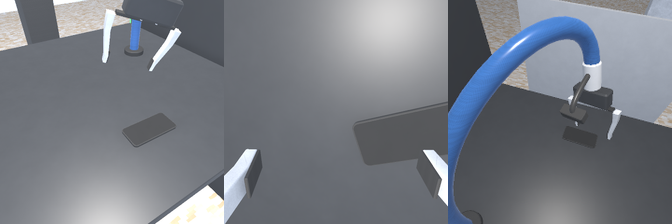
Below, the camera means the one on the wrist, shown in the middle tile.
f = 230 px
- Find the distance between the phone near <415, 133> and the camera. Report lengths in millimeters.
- 320 mm.
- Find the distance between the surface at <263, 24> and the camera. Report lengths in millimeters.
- 332 mm.
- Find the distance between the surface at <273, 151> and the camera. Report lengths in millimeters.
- 401 mm.
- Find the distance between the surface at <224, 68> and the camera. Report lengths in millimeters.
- 371 mm.
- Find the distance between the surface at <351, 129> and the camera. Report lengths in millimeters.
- 350 mm.
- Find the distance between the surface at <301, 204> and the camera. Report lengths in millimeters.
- 423 mm.
